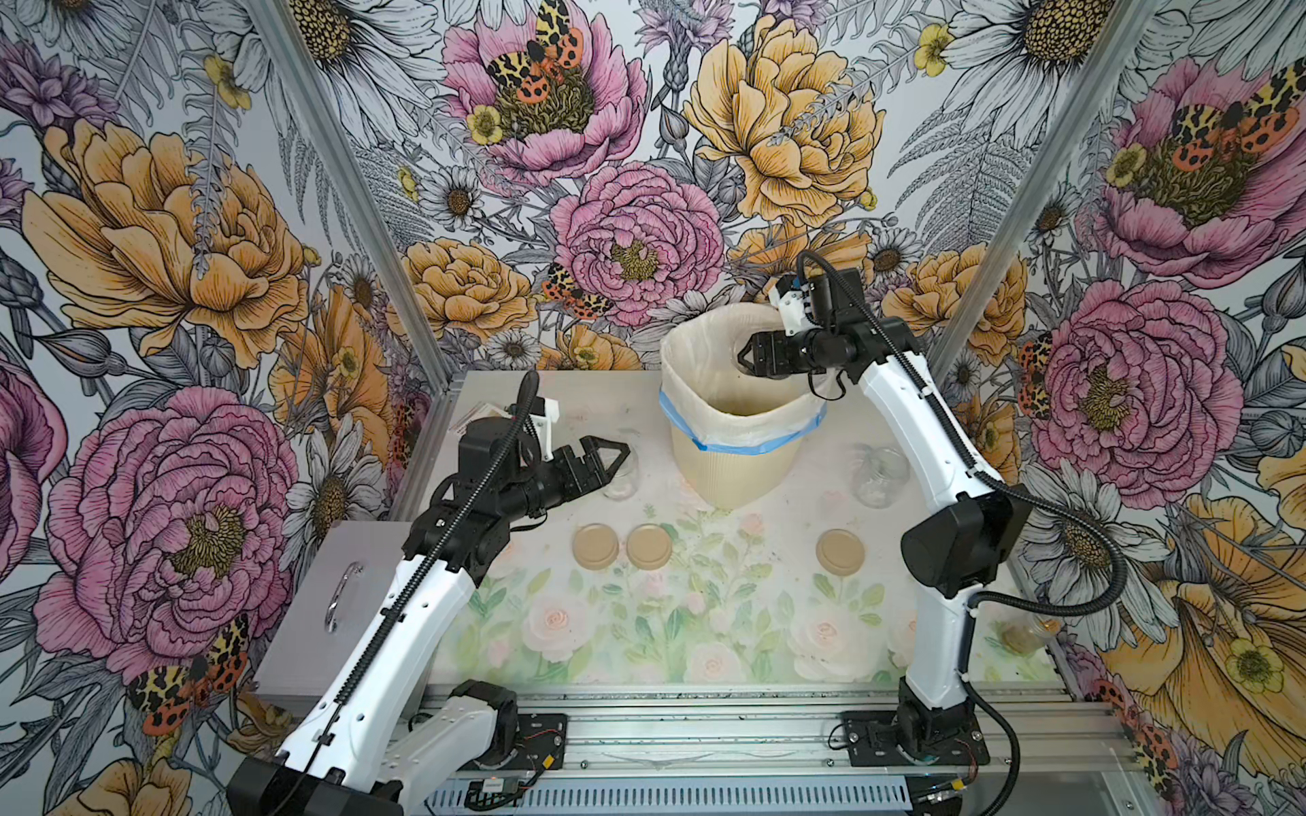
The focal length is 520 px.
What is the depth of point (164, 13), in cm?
58.1
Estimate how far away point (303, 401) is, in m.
0.800
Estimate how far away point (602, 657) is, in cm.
83.4
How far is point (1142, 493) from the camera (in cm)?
73.6
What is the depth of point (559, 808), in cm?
70.9
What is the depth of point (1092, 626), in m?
0.819
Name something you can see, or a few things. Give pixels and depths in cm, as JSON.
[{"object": "beige trash bin", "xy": [732, 487], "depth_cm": 103.6}]
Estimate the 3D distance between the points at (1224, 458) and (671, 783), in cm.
82.0
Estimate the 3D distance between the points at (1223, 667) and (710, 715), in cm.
65.0
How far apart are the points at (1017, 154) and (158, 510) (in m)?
1.335
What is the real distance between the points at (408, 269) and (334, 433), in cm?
37.4
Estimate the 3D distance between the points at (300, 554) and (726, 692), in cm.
69.7
